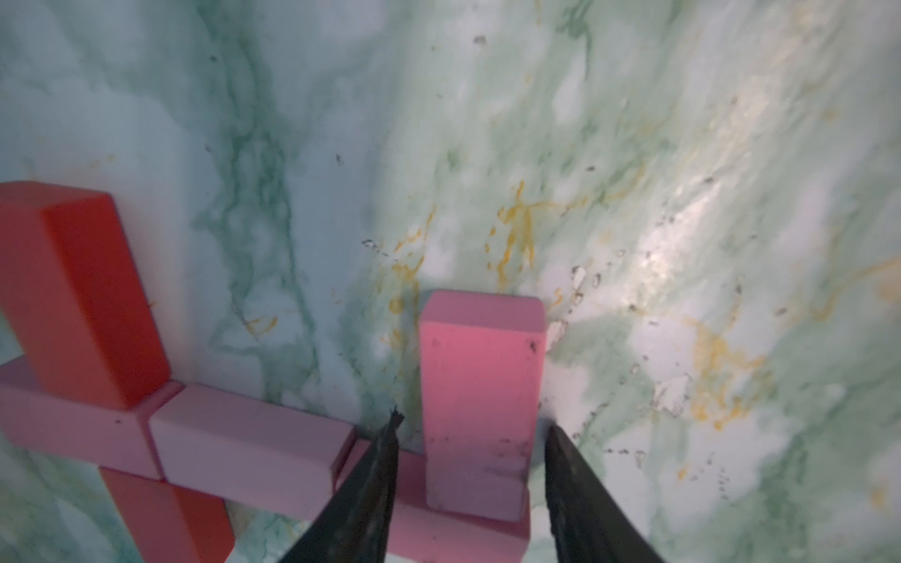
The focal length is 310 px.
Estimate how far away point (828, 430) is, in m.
0.082
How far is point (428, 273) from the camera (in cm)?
8.2
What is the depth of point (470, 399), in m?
0.076
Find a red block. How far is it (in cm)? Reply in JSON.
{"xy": [176, 521], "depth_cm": 11.6}
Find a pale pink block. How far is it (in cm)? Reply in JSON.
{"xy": [261, 454], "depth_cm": 9.5}
